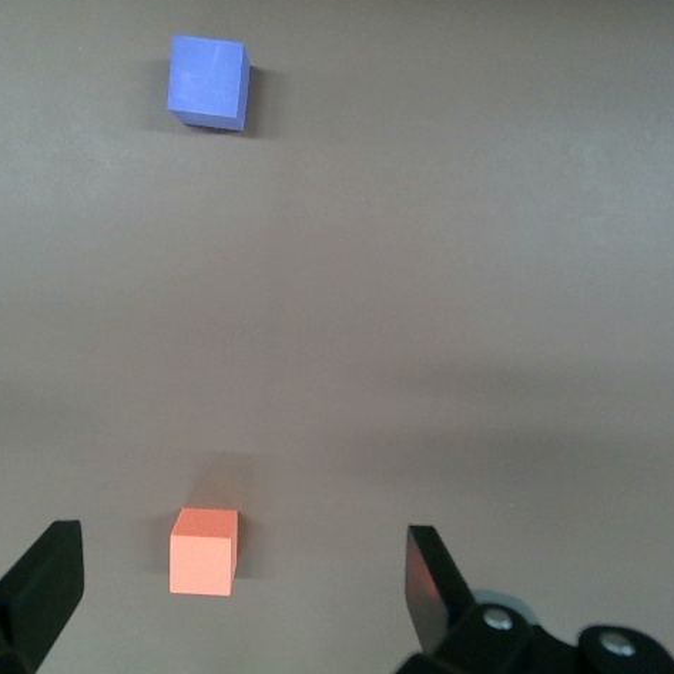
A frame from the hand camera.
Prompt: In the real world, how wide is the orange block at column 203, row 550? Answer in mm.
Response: Around 66mm

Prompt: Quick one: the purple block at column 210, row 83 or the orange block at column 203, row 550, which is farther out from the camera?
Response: The orange block

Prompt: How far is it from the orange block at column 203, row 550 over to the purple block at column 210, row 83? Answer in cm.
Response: Around 42.3cm

